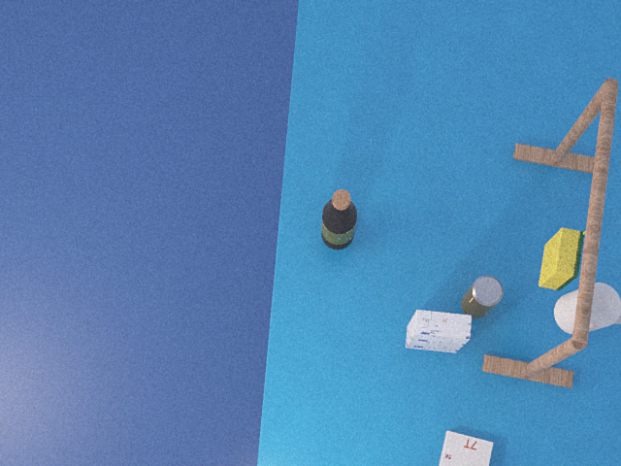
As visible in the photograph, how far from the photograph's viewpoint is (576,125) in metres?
1.696

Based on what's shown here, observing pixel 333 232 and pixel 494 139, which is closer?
pixel 333 232

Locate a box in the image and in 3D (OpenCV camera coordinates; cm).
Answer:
(438, 331), at (20.9, 16.1, 162.7)

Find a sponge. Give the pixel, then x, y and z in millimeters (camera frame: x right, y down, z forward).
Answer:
[561,259], at (385, 41, 1525)

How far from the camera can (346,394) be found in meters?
1.767

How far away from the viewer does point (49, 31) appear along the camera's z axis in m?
2.610

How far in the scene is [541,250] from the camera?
1.835 metres

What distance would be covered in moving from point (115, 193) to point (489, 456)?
1.218 metres

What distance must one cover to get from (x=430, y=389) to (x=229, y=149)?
39.18 inches

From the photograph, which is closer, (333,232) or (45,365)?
(333,232)

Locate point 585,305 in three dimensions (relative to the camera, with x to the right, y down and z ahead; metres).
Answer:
(0.398, 0.105, 1.437)

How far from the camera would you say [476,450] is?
1.717m

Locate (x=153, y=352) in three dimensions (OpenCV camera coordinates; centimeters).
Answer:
(-37.8, 28.9, 239.6)

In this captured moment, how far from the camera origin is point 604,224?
1848 millimetres

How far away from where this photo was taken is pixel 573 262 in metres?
1.524

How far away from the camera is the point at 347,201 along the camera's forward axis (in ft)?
5.308

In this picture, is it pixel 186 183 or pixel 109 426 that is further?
pixel 186 183

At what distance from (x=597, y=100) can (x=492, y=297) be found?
365 mm

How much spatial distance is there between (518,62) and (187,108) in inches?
37.55
